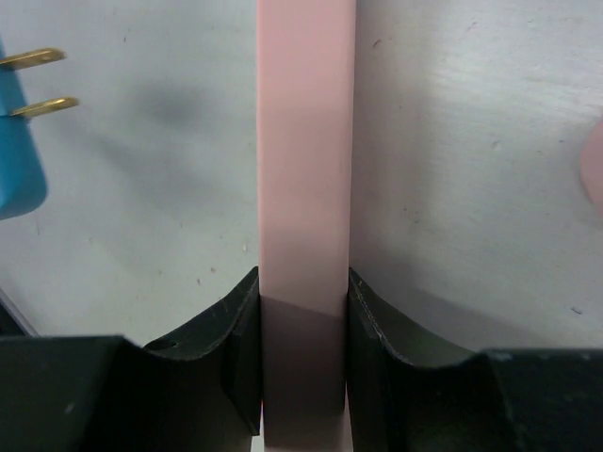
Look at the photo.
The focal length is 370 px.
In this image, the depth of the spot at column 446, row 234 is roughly 127 millimeters.
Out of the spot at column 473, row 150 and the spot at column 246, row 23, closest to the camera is the spot at column 473, row 150.
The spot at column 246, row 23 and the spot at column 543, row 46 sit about 117 millimeters from each other.
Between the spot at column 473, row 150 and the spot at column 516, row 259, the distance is 37 millimeters.
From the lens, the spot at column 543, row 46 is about 104 millimeters away.
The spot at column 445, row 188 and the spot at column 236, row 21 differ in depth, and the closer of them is the spot at column 445, row 188.
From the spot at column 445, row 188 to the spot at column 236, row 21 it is 119 millimeters.
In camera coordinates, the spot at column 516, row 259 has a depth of 115 millimeters.
